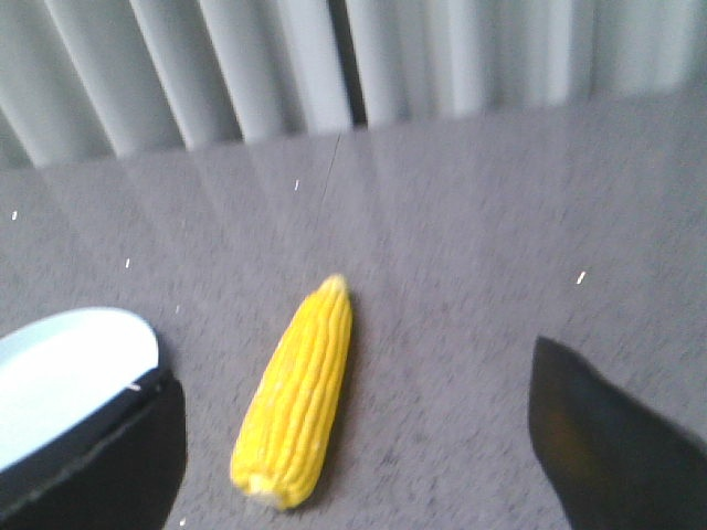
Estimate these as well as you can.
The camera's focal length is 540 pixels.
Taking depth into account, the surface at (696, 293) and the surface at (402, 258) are twenty-two centimetres apart.
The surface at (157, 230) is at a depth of sixty centimetres.
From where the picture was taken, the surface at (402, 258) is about forty-eight centimetres away.
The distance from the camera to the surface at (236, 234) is fifty-seven centimetres.
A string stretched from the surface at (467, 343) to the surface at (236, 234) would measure twenty-eight centimetres.
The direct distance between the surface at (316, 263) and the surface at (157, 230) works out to twenty-one centimetres.
